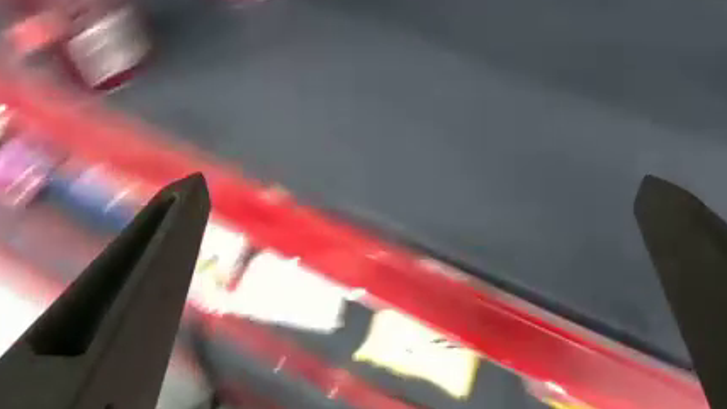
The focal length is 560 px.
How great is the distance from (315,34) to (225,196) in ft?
0.42

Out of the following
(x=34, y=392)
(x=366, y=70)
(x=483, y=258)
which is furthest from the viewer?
(x=366, y=70)

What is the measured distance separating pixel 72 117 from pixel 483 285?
0.26 metres

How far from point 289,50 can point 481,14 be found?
13.1cm

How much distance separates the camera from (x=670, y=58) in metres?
0.34

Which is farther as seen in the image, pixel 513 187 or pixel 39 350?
pixel 513 187

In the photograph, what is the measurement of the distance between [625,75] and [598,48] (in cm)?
2.6

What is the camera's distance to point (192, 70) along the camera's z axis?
353 millimetres

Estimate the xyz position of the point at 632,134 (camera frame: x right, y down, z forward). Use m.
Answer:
(0.158, -0.041, 0.319)

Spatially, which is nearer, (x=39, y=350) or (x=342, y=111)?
(x=39, y=350)

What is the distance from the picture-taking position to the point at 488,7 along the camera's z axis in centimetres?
37.2

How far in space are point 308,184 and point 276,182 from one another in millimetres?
18

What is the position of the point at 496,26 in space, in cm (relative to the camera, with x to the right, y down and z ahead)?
(8.9, -11.8, 36.4)

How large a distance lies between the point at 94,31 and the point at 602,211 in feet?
0.99

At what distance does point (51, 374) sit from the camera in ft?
0.24

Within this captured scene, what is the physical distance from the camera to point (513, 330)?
0.28 m

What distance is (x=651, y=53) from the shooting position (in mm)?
347

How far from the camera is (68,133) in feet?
1.12

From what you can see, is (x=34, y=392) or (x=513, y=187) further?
(x=513, y=187)

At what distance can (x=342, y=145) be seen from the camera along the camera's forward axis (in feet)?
1.05

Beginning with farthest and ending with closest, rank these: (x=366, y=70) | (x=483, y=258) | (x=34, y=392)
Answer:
(x=366, y=70) > (x=483, y=258) > (x=34, y=392)

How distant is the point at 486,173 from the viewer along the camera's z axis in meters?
0.31

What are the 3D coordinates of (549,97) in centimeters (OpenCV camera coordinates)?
(11.4, -6.5, 33.3)
